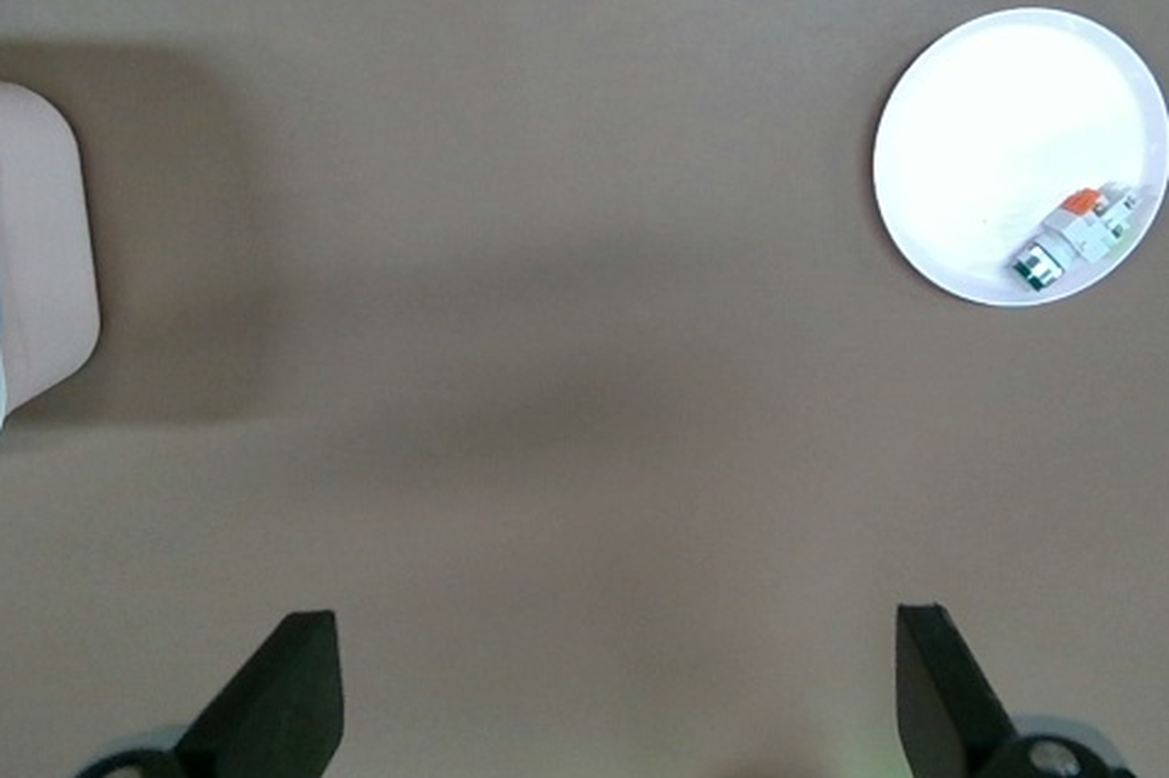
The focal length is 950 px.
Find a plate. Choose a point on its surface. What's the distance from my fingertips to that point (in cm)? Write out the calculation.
Where the fingertips would meet: at (619, 625), depth ≈ 16.4 cm
Plate: at (1026, 108), depth ≈ 59.1 cm
Forward = object depth − fingertip depth = 59.1 − 16.4 = 42.7 cm
Right of the fingertips ≈ 22.7 cm
Down from the fingertips ≈ -16.9 cm
Straight-line distance = √(forward² + right² + down²) = √(42.7² + 22.7² + (-16.9)²) = 51.2 cm
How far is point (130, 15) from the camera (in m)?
0.593
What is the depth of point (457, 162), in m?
0.609
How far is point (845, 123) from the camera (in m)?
0.600
